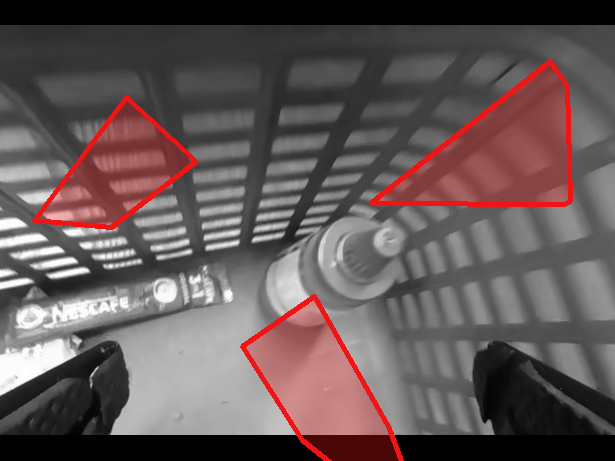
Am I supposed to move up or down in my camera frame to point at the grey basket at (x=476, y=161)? up
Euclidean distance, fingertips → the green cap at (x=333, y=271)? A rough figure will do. 7 cm
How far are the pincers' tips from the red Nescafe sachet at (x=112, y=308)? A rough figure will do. 21 cm
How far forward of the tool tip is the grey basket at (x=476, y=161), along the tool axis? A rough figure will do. 11 cm
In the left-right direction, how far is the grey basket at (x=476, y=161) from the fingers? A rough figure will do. 8 cm to the right
